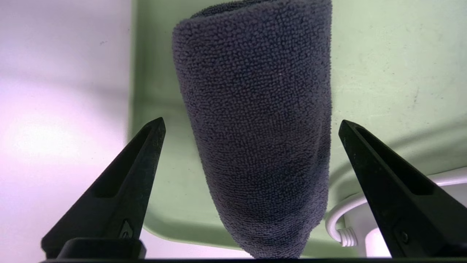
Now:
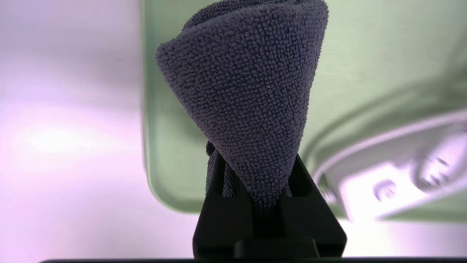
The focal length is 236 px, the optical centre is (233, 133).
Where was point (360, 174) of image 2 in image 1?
hidden
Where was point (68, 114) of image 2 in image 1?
[30, 105]
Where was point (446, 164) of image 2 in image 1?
out of view
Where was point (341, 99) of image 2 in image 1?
[381, 125]
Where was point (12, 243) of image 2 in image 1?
out of view
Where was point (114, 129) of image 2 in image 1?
[89, 129]
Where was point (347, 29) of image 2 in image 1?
[406, 37]
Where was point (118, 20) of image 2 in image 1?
out of view
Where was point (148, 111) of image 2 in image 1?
[135, 113]
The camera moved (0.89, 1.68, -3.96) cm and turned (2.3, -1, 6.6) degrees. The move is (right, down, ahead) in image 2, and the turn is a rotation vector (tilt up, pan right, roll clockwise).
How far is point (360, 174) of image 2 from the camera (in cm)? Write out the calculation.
Same point in image 1: hidden, so can't triangulate
Depth by eye ~ 17.2 cm
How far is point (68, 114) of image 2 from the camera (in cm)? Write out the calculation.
Same point in image 1: (30, 105)
Lens distortion: small
Without the rotation = (30, 105) rotated by (-2.3, 1, -6.6) degrees = (36, 138)
Shift in x = 36 - 68 = -32 px
Pixels from centre = 36 - 233 = -197 px
Depth = (focal length * move right - pixels from centre * move ahead) / shift = (236 * 0.89 - (-197) * (-3.96)) / (-32) = (210.04 - 780.12) / (-32) = -570.08 / (-32) = 17.8 cm
